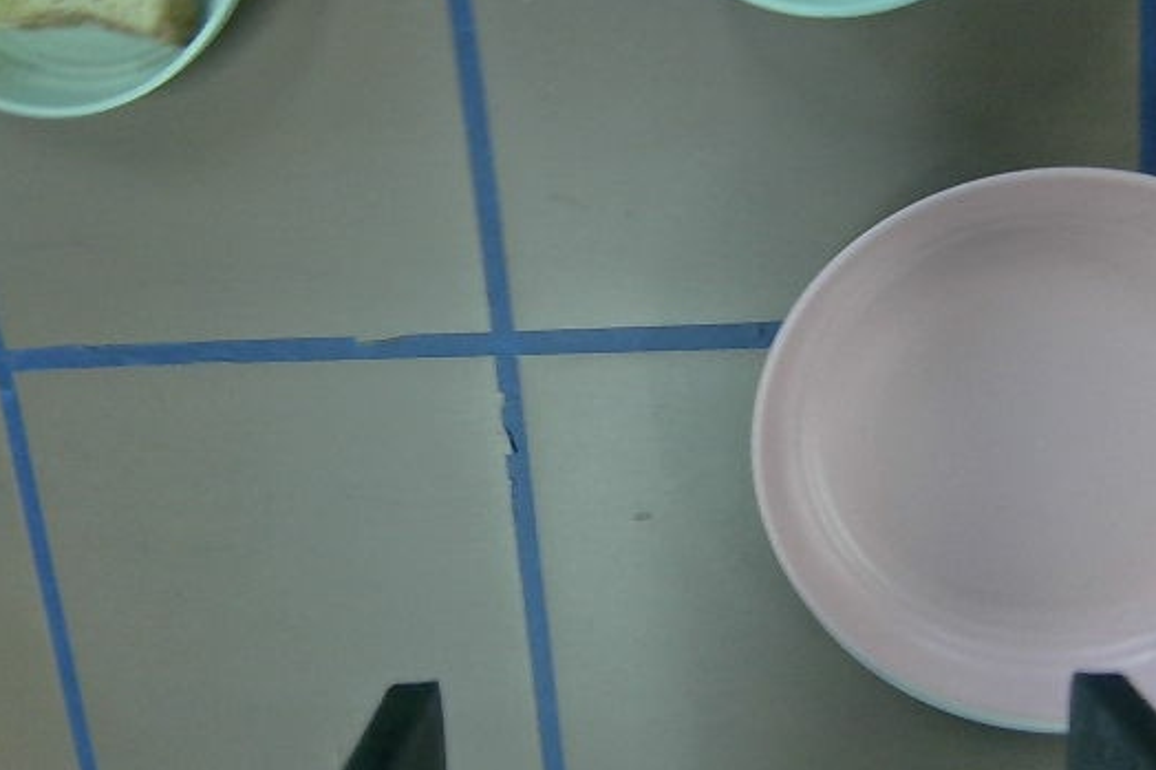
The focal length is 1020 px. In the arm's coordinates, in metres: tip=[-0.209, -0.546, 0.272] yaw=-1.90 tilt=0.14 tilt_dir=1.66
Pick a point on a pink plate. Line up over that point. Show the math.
Pink plate: at (1064, 415)
Where the gripper would land: (783, 392)
Gap right in the image ≈ 0.101 m
Gap up in the image ≈ -0.011 m
Image right, in the arm's axes = (cos(yaw), sin(yaw)) = (cos(-1.90), sin(-1.90)) = (-0.323, -0.946)
Image up, in the arm's axes = (-sin(yaw), cos(yaw)) = (0.946, -0.323)
Move = gap right · image right + gap up · image up = 0.101 · (-0.323, -0.946) + (-0.011) · (0.946, -0.323) = (-0.043, -0.092) m
Goal = tip + move = (-0.209, -0.546) + (-0.043, -0.092) = (-0.252, -0.638) m
Distance to move = √((-0.043)² + (-0.092)²) = 0.102 m
Lined up before the move (within 0.02 m)? 0.102 ≥ 0.02, so no
